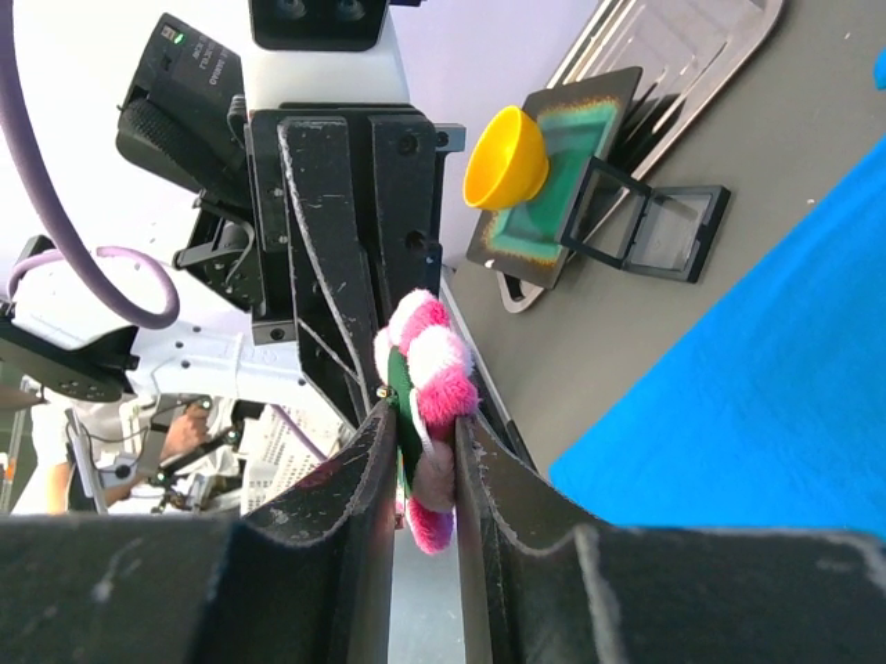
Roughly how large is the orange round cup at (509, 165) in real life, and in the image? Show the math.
Actual size ≈ 9.9 cm
Opposite edges: (487, 210), (532, 119)
Size in pixels = √((532 - 487)² + (210 - 119)²) = 102 px
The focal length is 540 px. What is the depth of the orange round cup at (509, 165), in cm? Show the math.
Depth = focal length · actual size / size in pixels = 540 · 9.9 / 102 = 52.4 cm
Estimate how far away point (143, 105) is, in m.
0.227
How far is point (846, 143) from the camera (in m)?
0.307
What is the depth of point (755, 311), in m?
0.328
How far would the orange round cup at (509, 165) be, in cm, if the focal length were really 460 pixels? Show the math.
Depth = focal length · actual size / size in pixels = 460 · 9.9 / 102 = 44.6 cm
